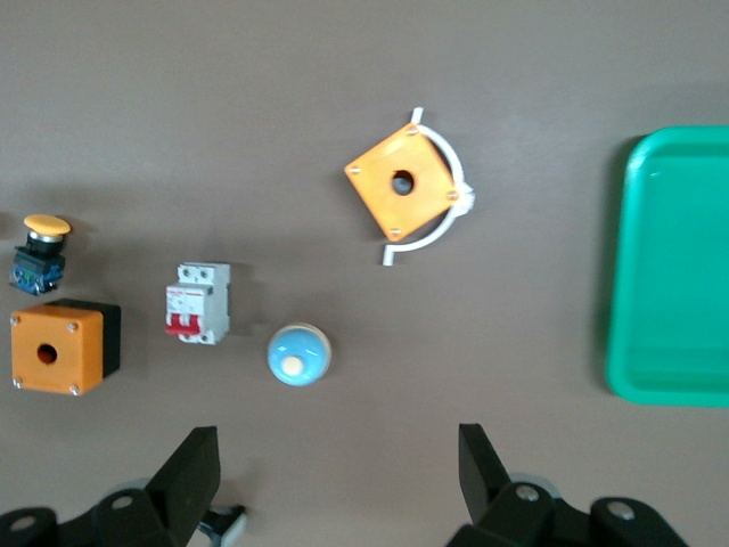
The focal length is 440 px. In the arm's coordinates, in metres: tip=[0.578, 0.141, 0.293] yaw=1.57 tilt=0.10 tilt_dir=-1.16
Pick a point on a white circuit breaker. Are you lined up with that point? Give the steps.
White circuit breaker: at (198, 319)
Spot straight below the gripper: (379, 288)
Error right in the image ≈ -0.164 m
Error up in the image ≈ -0.016 m
Image right, in the arm's axes = (cos(yaw), sin(yaw)) = (cos(1.57), sin(1.57)) = (0.001, 1.000)
Image up, in the arm's axes = (-sin(yaw), cos(yaw)) = (-1.000, 0.001)
Move = error right × image right + error up × image up = -0.164 × (0.001, 1.000) + (-0.016) × (-1.000, 0.001) = (0.016, -0.164) m
Goal = tip + move = (0.578, 0.141) + (0.016, -0.164) = (0.594, -0.023) m
Length of the move = √(0.016² + (-0.164)²) = 0.165 m
Lined up (within 0.02 m)? 0.165 ≥ 0.02, so no
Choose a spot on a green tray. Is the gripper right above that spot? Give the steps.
Green tray: at (669, 327)
Spot straight below the gripper: (379, 288)
Error right in the image ≈ 0.293 m
Error up in the image ≈ -0.041 m
Image right, in the arm's axes = (cos(yaw), sin(yaw)) = (cos(1.57), sin(1.57)) = (0.001, 1.000)
Image up, in the arm's axes = (-sin(yaw), cos(yaw)) = (-1.000, 0.001)
Move = error right × image right + error up × image up = 0.293 × (0.001, 1.000) + (-0.041) × (-1.000, 0.001) = (0.041, 0.293) m
Goal = tip + move = (0.578, 0.141) + (0.041, 0.293) = (0.619, 0.434) m
Length of the move = √(0.041² + 0.293²) = 0.296 m
Lined up (within 0.02 m)? 0.296 ≥ 0.02, so no
